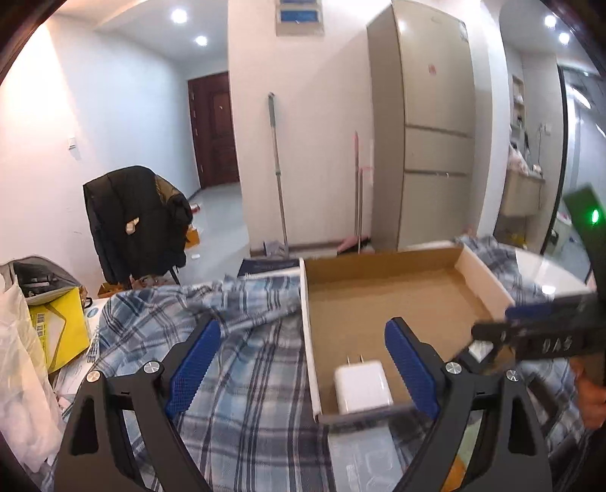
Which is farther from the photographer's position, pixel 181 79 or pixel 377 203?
pixel 181 79

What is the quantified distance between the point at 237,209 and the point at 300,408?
9.478ft

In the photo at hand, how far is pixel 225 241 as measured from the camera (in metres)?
2.098

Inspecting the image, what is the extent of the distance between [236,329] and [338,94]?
5.147 feet

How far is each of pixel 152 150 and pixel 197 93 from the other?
5.949 feet

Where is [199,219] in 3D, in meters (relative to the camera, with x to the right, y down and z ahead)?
(-1.280, -0.452, 2.673)

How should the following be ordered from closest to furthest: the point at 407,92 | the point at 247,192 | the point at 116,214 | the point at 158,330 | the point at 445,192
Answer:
the point at 158,330 → the point at 407,92 → the point at 116,214 → the point at 445,192 → the point at 247,192

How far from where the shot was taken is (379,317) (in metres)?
0.246

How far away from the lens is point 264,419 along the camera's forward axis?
0.525ft

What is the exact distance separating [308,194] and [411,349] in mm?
1586

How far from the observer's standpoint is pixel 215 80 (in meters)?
3.001

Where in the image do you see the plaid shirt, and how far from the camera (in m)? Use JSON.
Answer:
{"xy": [235, 341], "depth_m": 0.223}

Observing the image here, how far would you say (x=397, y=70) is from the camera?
86.3cm

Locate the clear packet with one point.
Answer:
(360, 466)

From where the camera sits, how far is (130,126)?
1667 mm

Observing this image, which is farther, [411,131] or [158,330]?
[411,131]

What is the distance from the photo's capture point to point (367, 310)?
10.09 inches

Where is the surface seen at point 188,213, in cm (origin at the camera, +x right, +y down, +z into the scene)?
(-64.9, -23.9, 119.4)

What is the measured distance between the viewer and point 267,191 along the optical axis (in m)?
1.563
